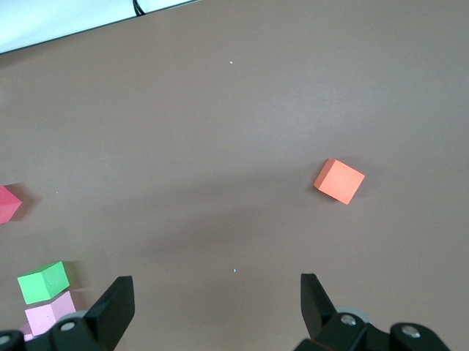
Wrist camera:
Q: remaining end effector advance to the orange cube located at (338, 180)?
A) 185 millimeters
B) 98 millimeters
C) 348 millimeters
D) 52 millimeters
A: C
Q: Sideways move to line up with the orange cube located at (338, 180), please.
A) right by 198 millimeters
B) left by 198 millimeters
A: A
Q: in the cam frame, jaws up or down toward the orange cube located at (338, 180)
A) down
B) up
A: B
